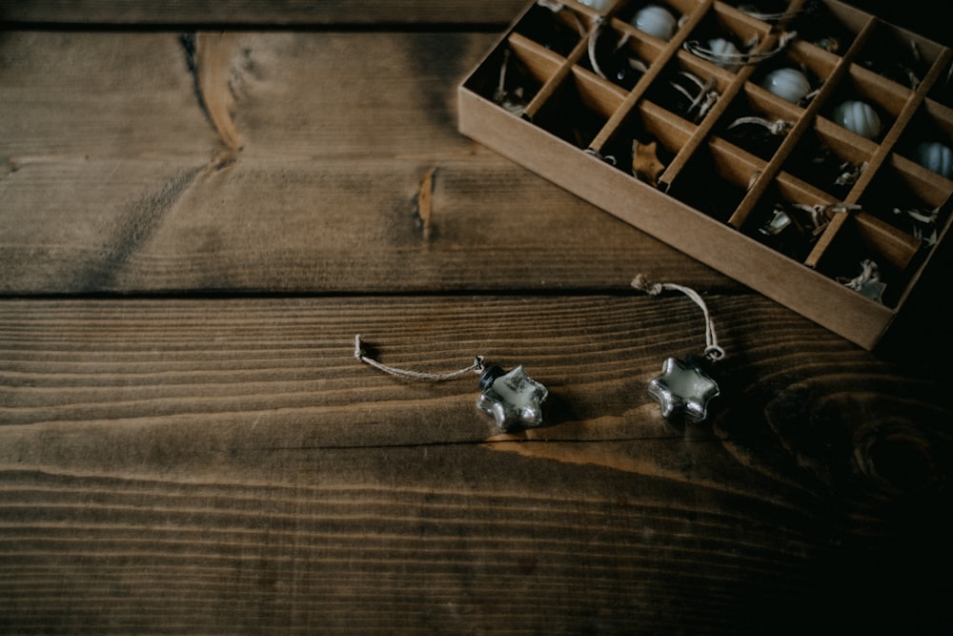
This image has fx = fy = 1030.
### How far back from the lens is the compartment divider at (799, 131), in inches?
21 in

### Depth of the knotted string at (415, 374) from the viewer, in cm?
51 cm

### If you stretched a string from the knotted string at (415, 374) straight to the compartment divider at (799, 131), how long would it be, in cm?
23 cm

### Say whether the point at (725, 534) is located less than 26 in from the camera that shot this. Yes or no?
Yes

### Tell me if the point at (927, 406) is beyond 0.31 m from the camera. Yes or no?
Yes

